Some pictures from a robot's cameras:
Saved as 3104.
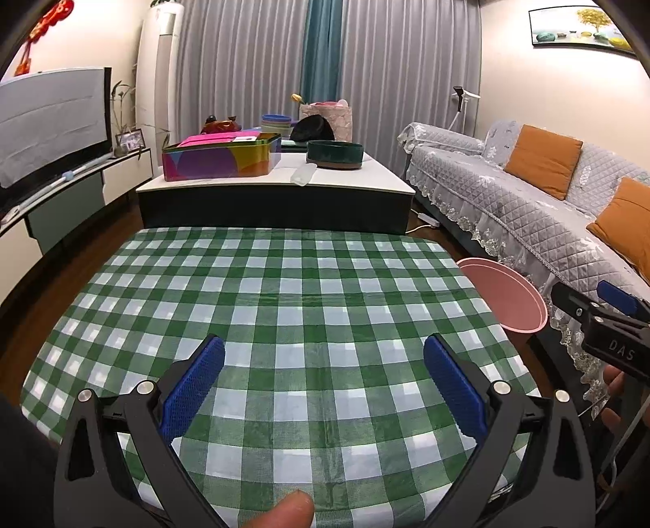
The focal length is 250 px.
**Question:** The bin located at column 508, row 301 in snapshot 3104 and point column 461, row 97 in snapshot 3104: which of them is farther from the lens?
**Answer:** point column 461, row 97 in snapshot 3104

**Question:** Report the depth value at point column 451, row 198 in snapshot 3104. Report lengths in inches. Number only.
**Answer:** 44.6

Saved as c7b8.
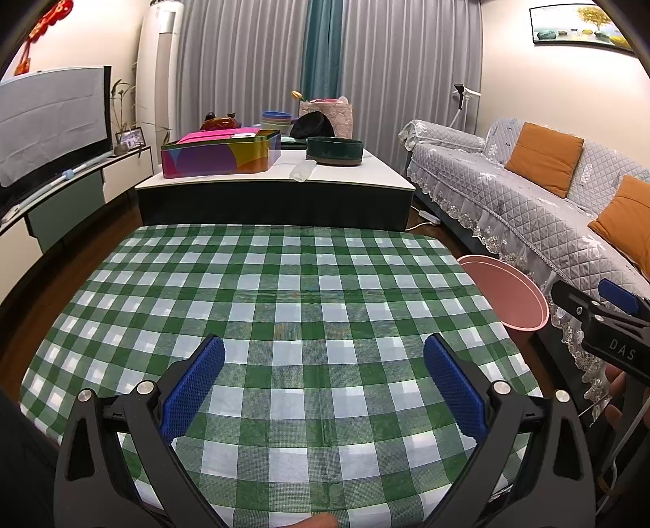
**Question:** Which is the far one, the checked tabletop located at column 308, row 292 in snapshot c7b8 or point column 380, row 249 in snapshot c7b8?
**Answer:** point column 380, row 249 in snapshot c7b8

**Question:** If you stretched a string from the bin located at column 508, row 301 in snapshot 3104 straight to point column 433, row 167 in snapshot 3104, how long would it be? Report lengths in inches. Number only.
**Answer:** 42.2

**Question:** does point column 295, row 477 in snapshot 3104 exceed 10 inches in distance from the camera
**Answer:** No

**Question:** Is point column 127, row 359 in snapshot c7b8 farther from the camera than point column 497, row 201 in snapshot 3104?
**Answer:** No

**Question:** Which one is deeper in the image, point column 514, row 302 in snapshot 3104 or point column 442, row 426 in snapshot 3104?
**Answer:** point column 514, row 302 in snapshot 3104

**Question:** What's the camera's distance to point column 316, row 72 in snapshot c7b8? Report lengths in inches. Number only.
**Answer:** 64.2

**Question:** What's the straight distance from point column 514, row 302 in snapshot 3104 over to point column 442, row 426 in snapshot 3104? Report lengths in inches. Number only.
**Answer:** 18.5

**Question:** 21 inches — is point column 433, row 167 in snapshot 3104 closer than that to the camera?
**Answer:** No

